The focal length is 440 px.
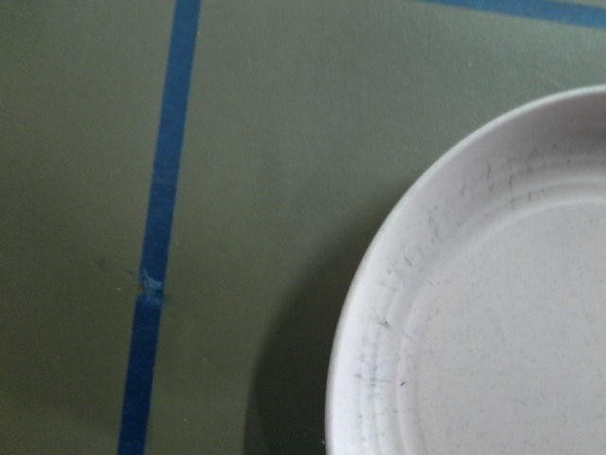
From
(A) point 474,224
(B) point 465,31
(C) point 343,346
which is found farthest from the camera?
(B) point 465,31

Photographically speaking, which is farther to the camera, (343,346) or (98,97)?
(98,97)

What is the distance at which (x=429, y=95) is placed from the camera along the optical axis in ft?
0.603

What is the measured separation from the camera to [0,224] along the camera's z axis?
16.7 cm

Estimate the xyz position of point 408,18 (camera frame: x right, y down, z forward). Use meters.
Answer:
(0.044, -0.089, 0.185)

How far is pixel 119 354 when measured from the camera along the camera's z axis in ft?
0.548

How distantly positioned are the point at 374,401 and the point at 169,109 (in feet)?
0.441

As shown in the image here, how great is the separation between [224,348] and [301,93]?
4.17 inches

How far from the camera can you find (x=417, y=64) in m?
0.184

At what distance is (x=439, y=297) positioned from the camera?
16.6 centimetres

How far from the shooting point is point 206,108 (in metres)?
0.176

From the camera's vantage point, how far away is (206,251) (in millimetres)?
172

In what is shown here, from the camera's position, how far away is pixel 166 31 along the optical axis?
177 millimetres

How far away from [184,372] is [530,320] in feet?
0.442

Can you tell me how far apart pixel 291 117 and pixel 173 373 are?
0.110m

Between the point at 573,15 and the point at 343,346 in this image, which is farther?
the point at 573,15

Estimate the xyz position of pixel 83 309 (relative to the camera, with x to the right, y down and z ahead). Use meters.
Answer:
(-0.083, 0.030, 0.167)

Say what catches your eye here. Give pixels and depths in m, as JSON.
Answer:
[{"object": "pink plate", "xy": [491, 323], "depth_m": 0.168}]
